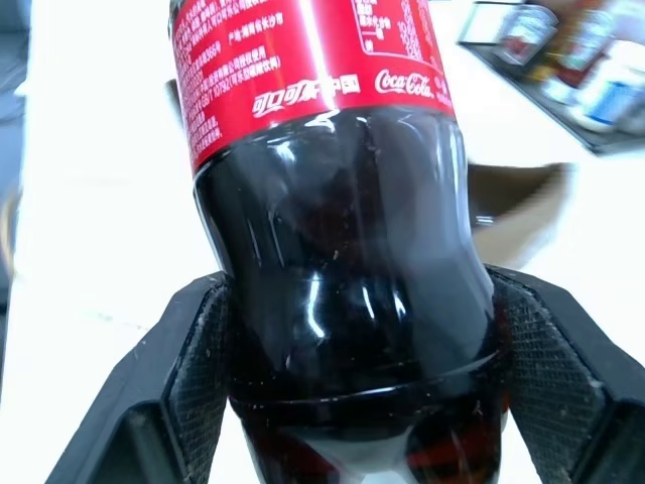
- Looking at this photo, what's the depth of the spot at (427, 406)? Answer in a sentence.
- The estimated depth of the spot at (427, 406) from the camera is 0.067 m.
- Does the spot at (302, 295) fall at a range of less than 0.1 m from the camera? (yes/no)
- yes
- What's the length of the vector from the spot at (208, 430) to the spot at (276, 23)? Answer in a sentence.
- Going straight from the spot at (208, 430) to the spot at (276, 23) covers 0.076 m.
